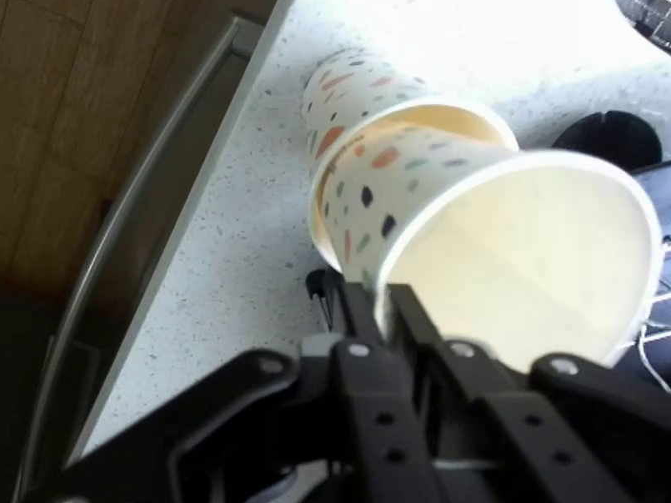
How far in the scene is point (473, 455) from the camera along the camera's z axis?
4.25 inches

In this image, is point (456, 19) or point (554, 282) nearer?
point (554, 282)

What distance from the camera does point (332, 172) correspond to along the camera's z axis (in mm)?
236

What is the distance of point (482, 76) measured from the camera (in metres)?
0.35

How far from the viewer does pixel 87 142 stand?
1.24 meters

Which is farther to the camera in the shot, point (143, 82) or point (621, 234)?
point (143, 82)

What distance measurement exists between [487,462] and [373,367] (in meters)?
0.03

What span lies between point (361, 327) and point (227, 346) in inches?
11.78

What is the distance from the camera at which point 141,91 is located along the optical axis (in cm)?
121.1

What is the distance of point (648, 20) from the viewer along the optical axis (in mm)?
611

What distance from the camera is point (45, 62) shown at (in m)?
1.14

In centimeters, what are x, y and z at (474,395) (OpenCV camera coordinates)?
(2.4, 2.5, 11.0)

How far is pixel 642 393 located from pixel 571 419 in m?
0.01

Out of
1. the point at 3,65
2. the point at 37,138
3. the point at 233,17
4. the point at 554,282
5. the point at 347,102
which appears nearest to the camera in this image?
the point at 554,282

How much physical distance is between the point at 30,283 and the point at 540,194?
142.3cm

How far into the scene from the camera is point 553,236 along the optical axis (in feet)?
0.70

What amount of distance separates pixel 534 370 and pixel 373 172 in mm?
97

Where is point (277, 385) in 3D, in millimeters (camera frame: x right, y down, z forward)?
(-11, 25, 113)

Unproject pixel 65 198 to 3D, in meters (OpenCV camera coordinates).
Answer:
(-0.598, -0.118, 1.297)

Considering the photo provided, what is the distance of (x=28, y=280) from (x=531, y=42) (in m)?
1.34

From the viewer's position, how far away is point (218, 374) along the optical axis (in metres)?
0.12

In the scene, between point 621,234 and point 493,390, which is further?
point 621,234

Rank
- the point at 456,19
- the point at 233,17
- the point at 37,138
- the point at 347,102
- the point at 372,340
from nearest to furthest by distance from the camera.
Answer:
the point at 372,340 → the point at 347,102 → the point at 456,19 → the point at 233,17 → the point at 37,138
